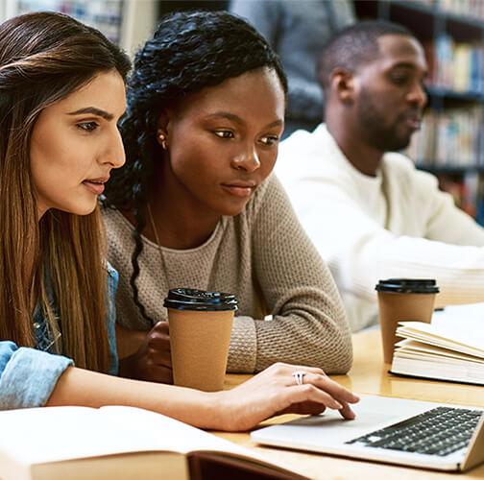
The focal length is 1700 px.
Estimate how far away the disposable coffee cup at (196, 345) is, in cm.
203.1
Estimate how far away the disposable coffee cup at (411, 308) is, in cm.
235.1
